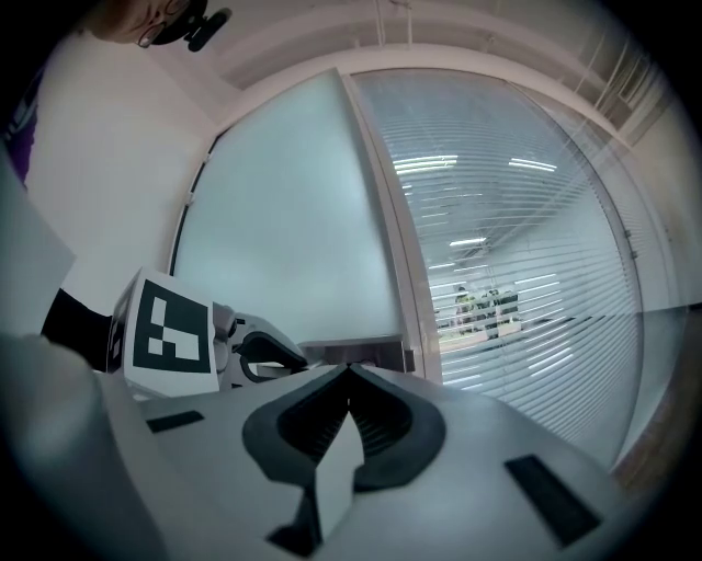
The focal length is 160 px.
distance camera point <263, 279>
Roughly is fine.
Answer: Its depth is about 40 cm.
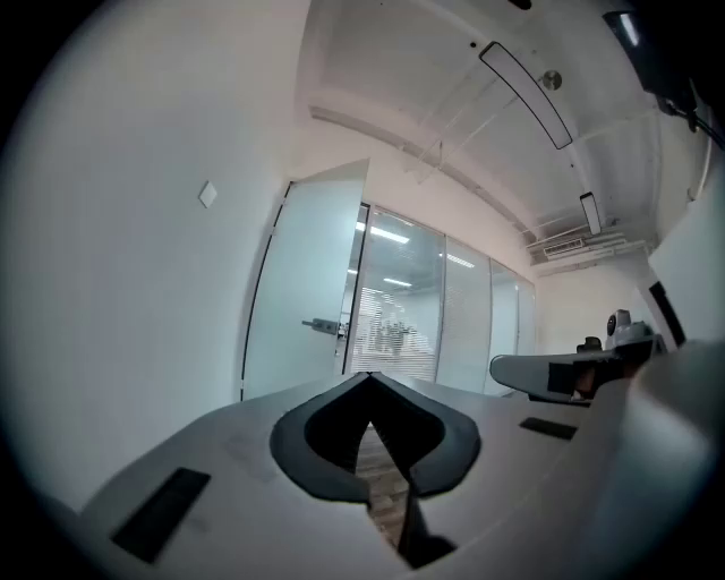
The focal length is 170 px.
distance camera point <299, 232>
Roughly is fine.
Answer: Its depth is about 121 cm.
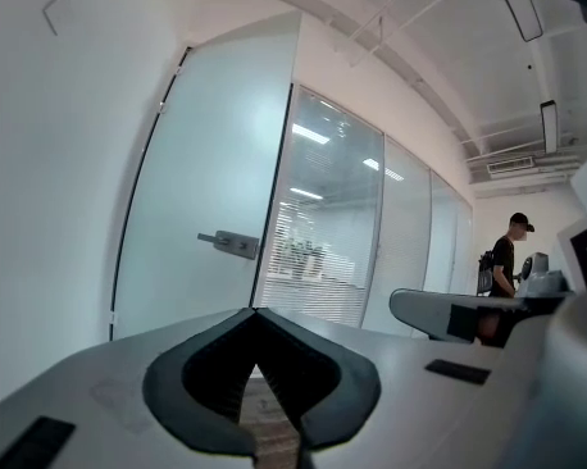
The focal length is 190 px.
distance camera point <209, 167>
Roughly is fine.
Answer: Its depth is about 70 cm.
